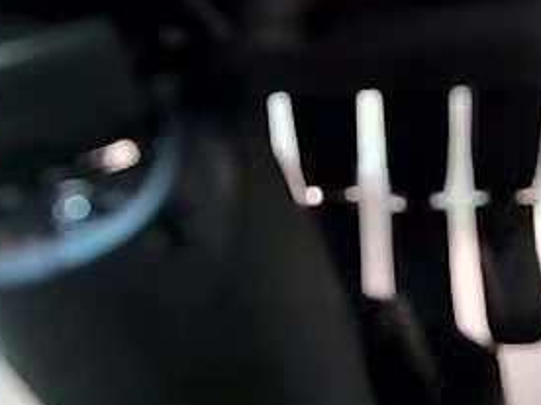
The depth at pixel (481, 161) is 10.8cm.
Pixel (281, 333) has a depth from the camera of 6.6cm.
Checking pixel (445, 198) against pixel (369, 65), the farther from the camera turns out to be pixel (445, 198).
Pixel (245, 18) has a depth from the camera of 5.8cm.
Checking pixel (285, 120) against pixel (155, 261), the farther from the camera turns out to be pixel (285, 120).
The straight-line distance between pixel (445, 198) and pixel (155, 261) is 7.2cm.
The straight-line distance between pixel (369, 65) and pixel (281, 333) is 3.2cm.
